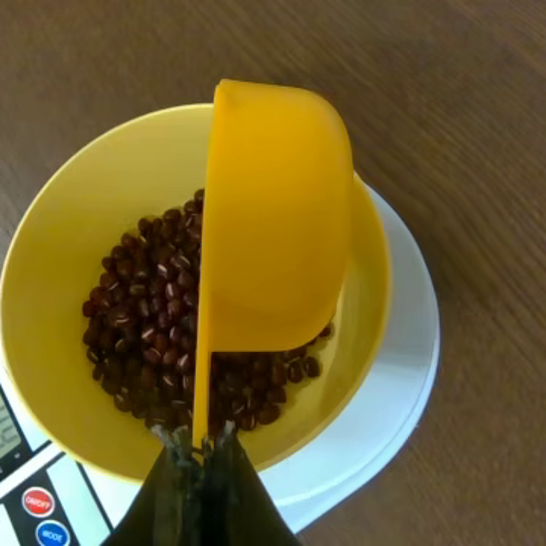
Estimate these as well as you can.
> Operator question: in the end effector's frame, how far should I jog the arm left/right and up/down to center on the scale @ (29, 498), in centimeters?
left 7.3 cm, down 9.5 cm
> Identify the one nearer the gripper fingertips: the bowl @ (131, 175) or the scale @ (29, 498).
the bowl
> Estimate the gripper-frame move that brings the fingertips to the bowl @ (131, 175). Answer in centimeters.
left 3.0 cm, up 2.8 cm, forward 10.8 cm
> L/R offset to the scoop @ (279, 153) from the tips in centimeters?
right 1.6 cm
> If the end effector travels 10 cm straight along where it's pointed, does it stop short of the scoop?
no
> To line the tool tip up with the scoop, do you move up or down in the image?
up
